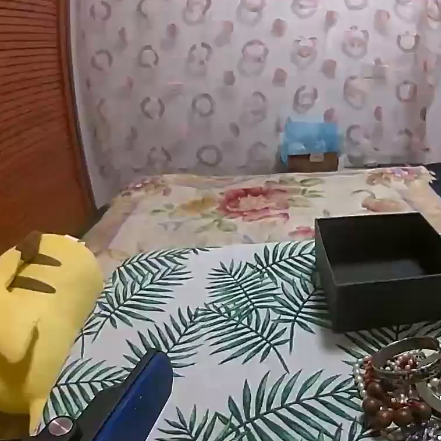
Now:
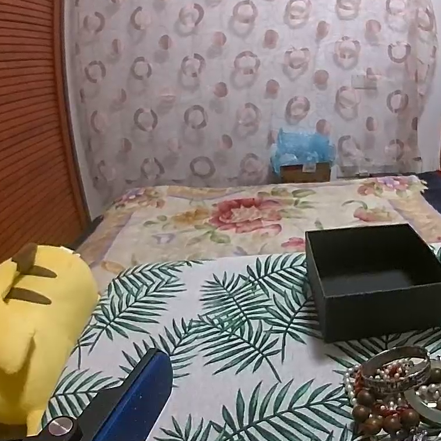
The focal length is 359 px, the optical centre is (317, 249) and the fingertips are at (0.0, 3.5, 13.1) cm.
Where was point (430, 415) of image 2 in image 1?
out of view
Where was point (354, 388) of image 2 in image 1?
[363, 379]
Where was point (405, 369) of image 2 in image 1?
[416, 360]
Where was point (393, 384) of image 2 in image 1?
[404, 376]
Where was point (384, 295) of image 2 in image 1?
[396, 284]
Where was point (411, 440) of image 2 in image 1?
[422, 433]
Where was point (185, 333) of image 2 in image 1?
[191, 321]
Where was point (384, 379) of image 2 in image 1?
[395, 371]
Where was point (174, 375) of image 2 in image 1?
[180, 366]
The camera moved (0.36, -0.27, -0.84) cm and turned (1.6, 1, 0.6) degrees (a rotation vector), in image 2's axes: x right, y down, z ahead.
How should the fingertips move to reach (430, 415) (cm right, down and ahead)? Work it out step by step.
Match in image 1: out of view, so can't triangulate
Depth by eye ≈ 23.0 cm
Right of the camera ≈ 8.2 cm
Down from the camera ≈ 12.0 cm
Offset = (right, down, depth) - fingertips = (8.2, 12.0, 23.0) - (0.0, 3.5, 13.1) = (8.2, 8.5, 9.9) cm
Between the fingers? no
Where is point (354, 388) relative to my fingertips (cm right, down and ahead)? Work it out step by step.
Match in image 1: (363, 379)
Lens distortion: small
Corrected for the turn = (363, 379) rotated by (-1.6, -1, -0.6) degrees = (359, 390)
Parallax in x = 359 - 354 = 5 px, too small to triangulate
Depth by eye ≈ 27.9 cm
Right of the camera ≈ 3.0 cm
Down from the camera ≈ 11.5 cm
Offset = (right, down, depth) - fingertips = (3.0, 11.5, 27.9) - (0.0, 3.5, 13.1) = (3.0, 8.0, 14.8) cm
Between the fingers? no
